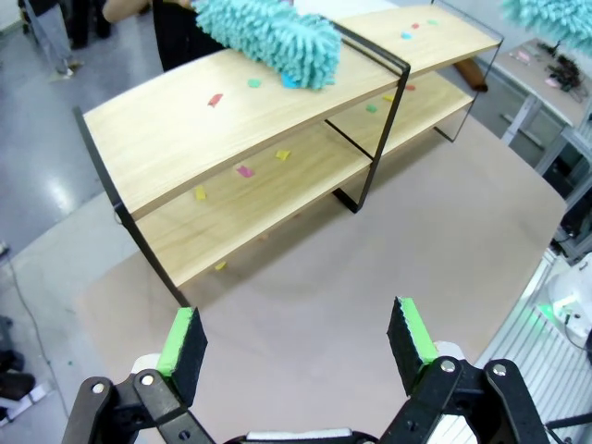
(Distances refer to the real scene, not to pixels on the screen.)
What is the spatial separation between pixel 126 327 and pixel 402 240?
1.925 feet

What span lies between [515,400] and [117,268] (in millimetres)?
698

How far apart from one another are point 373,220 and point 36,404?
1.69m

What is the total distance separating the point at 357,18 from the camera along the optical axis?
542 millimetres

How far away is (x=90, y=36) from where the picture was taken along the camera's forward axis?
2.74m

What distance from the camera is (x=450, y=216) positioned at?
2.407 feet

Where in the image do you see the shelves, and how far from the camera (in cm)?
[232,129], 35.3 cm

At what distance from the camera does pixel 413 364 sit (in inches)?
4.12

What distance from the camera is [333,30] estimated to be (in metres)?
0.39

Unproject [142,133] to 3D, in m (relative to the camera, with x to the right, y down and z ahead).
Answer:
(-0.175, -0.106, 0.346)

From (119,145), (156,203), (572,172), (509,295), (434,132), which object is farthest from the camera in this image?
(572,172)

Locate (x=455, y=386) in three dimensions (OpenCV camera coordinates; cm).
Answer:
(4.8, 4.8, 8.5)

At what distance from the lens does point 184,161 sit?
0.33 meters

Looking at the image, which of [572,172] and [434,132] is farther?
[572,172]

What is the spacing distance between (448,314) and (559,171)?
6.590 feet

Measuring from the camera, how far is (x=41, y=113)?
2.12 meters

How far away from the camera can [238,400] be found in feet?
1.67

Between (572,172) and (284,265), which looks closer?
(284,265)
